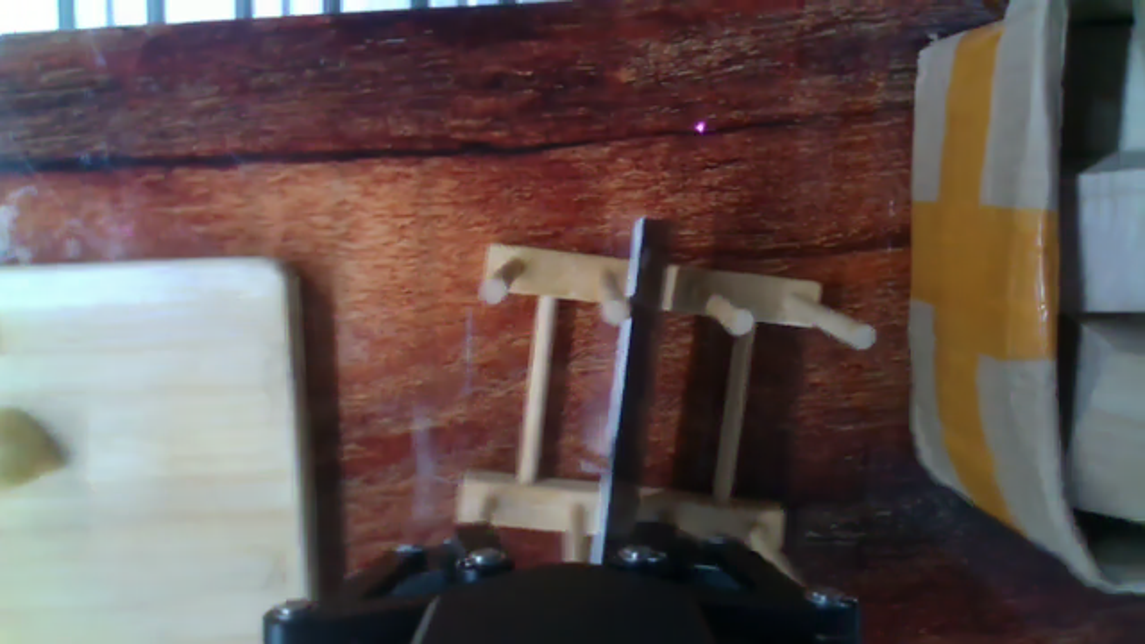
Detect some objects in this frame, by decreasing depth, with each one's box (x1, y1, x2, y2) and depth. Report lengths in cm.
1. wooden cutting board: [0, 259, 313, 644], 37.5 cm
2. yellow-brown round object: [0, 408, 63, 490], 35.6 cm
3. cardboard box: [909, 0, 1145, 592], 29.7 cm

